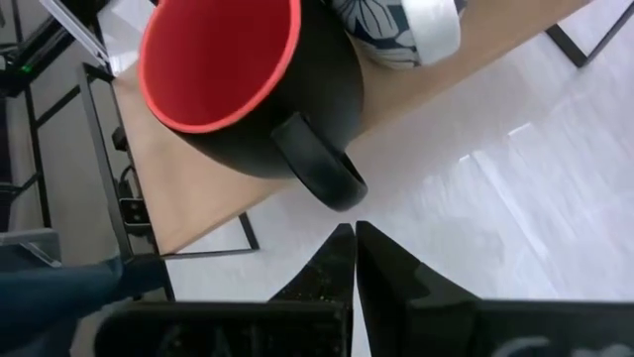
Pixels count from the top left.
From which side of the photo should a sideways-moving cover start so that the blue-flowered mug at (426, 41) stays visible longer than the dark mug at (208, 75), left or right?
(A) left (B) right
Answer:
A
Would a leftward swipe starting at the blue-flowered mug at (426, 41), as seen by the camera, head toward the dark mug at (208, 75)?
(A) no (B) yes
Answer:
B
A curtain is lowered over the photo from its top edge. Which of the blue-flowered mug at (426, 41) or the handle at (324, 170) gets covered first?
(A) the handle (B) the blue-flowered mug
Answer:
B
